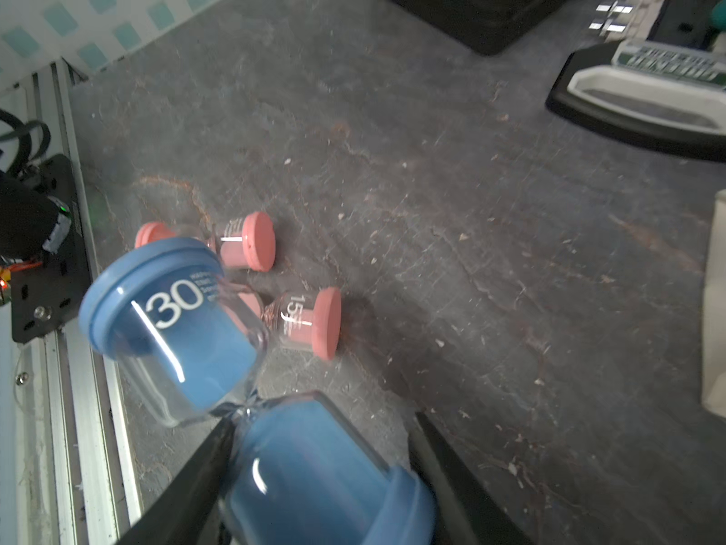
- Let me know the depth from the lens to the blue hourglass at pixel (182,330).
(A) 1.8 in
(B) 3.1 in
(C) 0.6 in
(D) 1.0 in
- B
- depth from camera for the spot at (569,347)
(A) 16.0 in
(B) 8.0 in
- B
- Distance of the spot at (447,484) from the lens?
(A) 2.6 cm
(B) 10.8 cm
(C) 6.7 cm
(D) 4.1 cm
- C
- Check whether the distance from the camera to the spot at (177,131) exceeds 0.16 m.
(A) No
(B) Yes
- B
